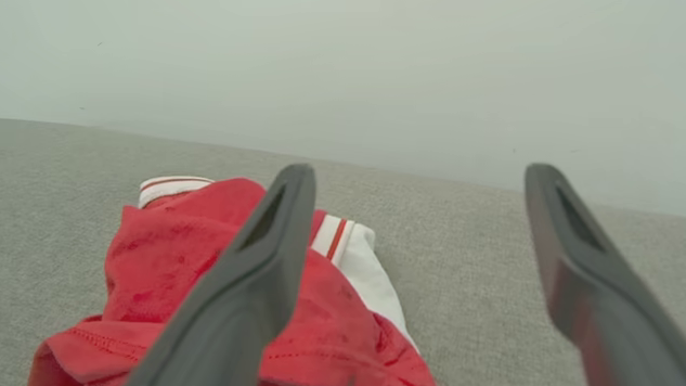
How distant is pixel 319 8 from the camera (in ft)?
2.123

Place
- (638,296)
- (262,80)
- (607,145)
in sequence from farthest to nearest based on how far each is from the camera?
(262,80) > (607,145) > (638,296)

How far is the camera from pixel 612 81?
0.551m

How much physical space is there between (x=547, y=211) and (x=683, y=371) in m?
0.033

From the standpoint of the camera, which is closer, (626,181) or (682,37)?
(682,37)

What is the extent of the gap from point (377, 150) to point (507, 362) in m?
0.450

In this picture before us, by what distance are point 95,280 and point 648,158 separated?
22.06 inches

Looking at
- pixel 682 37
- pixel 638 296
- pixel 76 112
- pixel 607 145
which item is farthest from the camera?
pixel 76 112

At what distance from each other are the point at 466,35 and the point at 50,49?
64.0cm

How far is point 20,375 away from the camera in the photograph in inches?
11.46

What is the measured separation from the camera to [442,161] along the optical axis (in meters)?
0.672

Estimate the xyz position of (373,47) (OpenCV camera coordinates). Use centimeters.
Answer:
(3.7, -18.1, 64.2)

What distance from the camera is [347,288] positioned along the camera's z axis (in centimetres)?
22.6

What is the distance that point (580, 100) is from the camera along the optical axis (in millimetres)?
574

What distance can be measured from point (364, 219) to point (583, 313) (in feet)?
1.091

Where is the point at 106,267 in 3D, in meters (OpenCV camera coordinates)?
(-0.107, 0.033, 0.260)

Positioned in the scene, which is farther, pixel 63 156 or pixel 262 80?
pixel 262 80

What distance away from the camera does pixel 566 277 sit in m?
0.078

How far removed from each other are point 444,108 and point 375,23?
135 mm

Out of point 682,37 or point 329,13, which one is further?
point 329,13

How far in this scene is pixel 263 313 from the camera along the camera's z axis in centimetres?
8.6

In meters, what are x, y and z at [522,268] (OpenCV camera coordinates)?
(0.121, 0.051, 0.347)

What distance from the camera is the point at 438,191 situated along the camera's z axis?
464mm
